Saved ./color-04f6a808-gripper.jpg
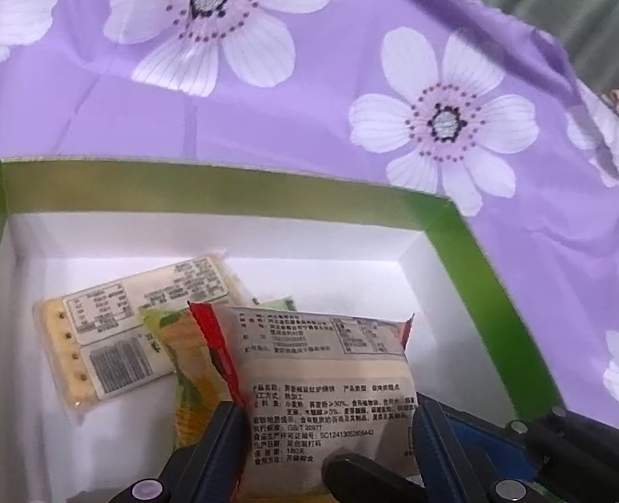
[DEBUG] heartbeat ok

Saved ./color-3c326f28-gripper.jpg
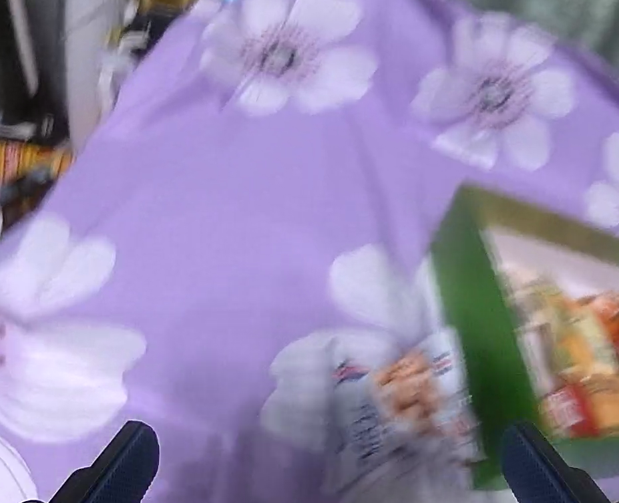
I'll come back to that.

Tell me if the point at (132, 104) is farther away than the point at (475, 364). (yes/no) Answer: Yes.
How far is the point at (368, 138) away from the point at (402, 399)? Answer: Roughly 33.9 centimetres in a straight line.
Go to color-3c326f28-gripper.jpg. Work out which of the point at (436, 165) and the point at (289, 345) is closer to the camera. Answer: The point at (289, 345), by the look of it.
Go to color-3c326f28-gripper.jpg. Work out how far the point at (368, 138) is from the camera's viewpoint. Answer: About 45.0 centimetres.
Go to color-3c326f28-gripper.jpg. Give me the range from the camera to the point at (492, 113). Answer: 50.2 centimetres, roughly.
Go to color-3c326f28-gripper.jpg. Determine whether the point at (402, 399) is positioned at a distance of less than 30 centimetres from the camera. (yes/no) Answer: Yes.
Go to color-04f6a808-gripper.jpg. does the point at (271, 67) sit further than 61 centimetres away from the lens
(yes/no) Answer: No.
